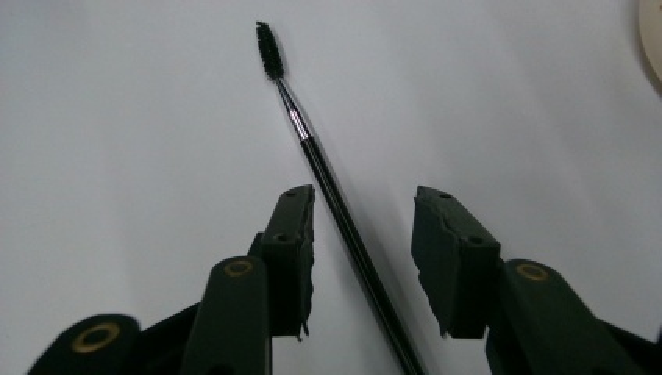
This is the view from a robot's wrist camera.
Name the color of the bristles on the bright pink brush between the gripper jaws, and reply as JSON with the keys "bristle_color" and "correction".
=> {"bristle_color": "black", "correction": "The brush is not bright pink; it has a black handle and a silver metal section."}
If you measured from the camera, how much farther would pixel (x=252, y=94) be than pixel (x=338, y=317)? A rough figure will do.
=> 21 millimeters
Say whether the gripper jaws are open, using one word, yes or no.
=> Yes
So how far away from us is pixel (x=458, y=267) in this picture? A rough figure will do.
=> 70 millimeters
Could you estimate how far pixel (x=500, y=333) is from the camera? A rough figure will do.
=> 67 millimeters
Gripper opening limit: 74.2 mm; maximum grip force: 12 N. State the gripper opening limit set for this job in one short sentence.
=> The gripper opening limit is 74.2 mm.
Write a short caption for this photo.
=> Spoolie brush between open gripper jaws
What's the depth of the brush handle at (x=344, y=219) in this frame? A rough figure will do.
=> 123 millimeters
